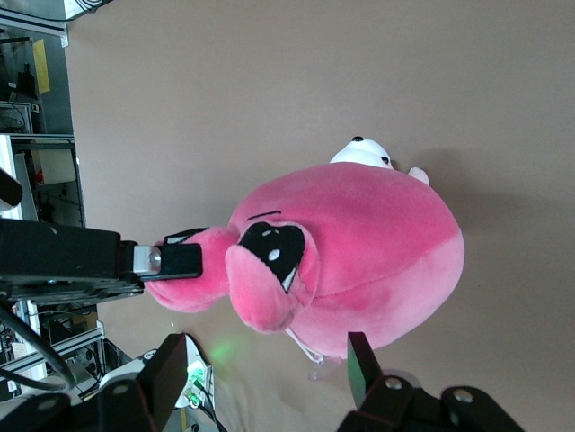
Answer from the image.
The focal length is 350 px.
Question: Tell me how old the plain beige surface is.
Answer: Can't tell its age from the photo.

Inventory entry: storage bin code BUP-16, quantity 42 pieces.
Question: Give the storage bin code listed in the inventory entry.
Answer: The storage bin code is BUP-16.

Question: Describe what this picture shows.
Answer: A pink stuffed toy is gripped by a black robotic gripper at the left, with another black gripper's jaws along the bottom edge and cluttered equipment in the background.

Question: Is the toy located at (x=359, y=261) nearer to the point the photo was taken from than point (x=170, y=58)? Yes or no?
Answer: Yes

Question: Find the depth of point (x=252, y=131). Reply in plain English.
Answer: Looking through the camera, point (x=252, y=131) is about 0.732 m away.

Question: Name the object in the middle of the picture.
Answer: It is a pink plush toy with white eyes.

